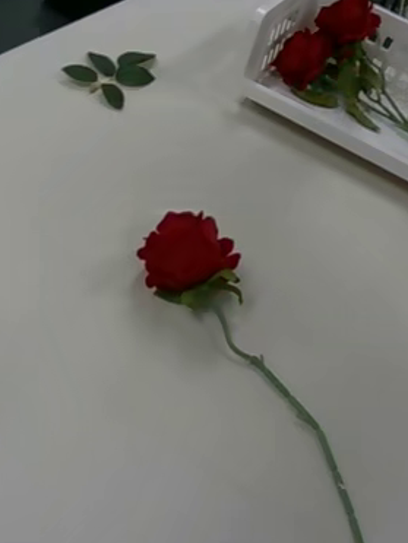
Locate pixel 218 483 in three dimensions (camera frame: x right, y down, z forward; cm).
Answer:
(1.0, 14.9, 42.1)

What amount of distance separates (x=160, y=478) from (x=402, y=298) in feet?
1.057

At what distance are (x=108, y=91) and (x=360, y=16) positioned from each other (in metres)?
0.363

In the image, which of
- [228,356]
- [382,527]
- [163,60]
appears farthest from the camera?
[163,60]

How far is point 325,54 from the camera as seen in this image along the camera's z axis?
0.762 m

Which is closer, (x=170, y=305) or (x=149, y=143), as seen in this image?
(x=170, y=305)

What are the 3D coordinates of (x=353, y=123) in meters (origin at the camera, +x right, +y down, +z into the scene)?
(0.209, -0.209, 0.788)

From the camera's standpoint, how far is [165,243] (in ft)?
1.578

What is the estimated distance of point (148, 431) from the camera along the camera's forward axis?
43.1cm

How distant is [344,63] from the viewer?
2.614 feet

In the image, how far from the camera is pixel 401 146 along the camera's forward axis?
2.571ft

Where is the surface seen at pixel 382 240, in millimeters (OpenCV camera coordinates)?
(203, -37, 653)

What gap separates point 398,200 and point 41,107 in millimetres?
446

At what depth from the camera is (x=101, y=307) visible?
489mm

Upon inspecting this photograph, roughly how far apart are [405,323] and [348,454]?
0.168m

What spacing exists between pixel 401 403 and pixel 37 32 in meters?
2.076

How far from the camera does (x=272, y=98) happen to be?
2.374 feet

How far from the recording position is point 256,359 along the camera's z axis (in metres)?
0.497

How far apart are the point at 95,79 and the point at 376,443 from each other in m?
0.516

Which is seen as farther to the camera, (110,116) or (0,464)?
(110,116)

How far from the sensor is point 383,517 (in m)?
0.440

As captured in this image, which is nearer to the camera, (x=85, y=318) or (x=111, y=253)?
(x=85, y=318)

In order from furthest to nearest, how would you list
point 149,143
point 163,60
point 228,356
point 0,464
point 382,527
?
point 163,60 → point 149,143 → point 228,356 → point 382,527 → point 0,464
